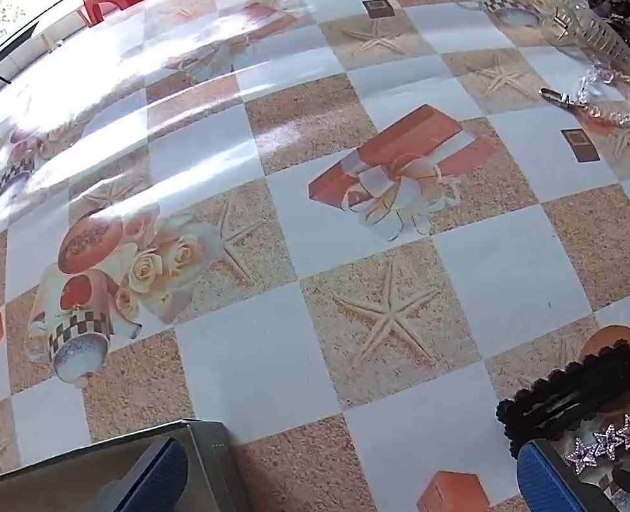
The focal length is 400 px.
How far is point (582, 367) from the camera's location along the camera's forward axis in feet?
0.481

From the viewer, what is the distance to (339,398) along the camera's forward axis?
16.4 cm

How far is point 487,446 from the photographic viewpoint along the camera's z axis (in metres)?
0.146

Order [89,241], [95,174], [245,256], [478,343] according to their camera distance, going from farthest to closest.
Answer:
[95,174] > [89,241] > [245,256] > [478,343]

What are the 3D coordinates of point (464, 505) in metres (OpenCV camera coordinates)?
(0.064, 0.106, 0.137)

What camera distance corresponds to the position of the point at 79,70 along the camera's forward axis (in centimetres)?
29.5

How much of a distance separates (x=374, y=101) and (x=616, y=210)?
158 millimetres

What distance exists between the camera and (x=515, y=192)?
0.192m

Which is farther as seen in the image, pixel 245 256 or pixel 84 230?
pixel 84 230

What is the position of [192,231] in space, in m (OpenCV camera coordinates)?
(-0.066, -0.014, 0.208)

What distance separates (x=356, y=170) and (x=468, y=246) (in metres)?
0.070

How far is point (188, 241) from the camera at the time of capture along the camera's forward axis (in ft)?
0.675

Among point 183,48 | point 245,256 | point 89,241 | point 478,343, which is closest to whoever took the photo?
point 478,343

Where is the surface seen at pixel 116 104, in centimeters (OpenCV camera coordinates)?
(-15.2, -12.2, 26.3)

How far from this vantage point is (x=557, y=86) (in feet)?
0.730

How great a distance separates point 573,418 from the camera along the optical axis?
138 millimetres

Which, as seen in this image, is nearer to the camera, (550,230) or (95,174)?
(550,230)

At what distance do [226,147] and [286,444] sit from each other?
0.167m

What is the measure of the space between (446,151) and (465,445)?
153mm

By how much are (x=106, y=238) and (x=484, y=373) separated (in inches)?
8.61

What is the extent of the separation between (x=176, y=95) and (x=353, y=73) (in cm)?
12.2

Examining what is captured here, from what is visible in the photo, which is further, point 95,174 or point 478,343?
point 95,174

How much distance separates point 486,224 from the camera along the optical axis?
0.187 meters
